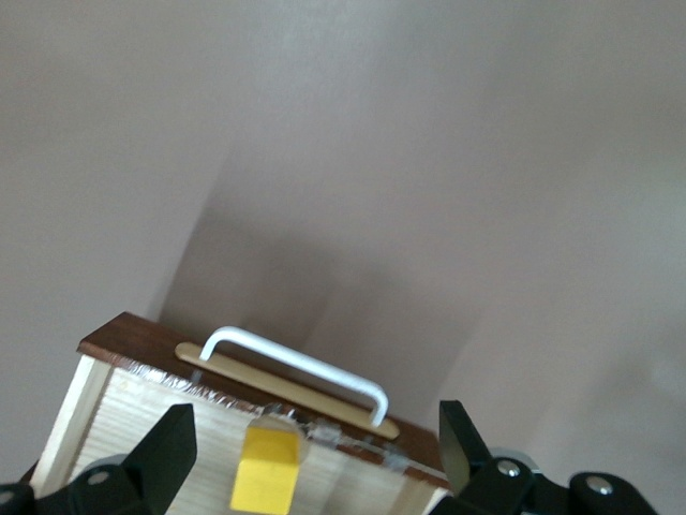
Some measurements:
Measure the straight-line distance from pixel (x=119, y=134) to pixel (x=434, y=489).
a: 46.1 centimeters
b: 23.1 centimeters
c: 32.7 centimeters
a
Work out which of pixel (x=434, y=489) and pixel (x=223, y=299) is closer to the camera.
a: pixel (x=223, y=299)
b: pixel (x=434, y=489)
b
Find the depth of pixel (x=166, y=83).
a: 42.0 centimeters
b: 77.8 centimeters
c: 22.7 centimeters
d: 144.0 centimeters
a
